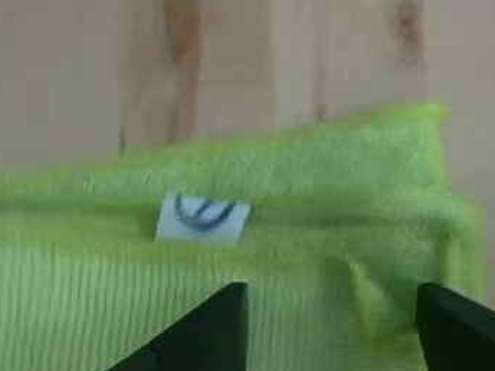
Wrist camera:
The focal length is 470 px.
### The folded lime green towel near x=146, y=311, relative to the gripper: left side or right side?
Left

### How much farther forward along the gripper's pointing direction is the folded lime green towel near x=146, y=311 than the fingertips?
About 0.8 cm

